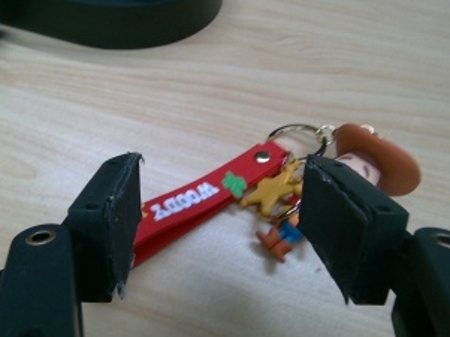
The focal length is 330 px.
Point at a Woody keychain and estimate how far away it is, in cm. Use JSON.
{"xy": [265, 168], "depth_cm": 15.2}
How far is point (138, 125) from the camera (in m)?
0.17
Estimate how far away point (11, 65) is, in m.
0.19
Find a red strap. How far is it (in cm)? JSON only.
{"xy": [175, 211], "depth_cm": 13.4}
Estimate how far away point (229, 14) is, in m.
0.24
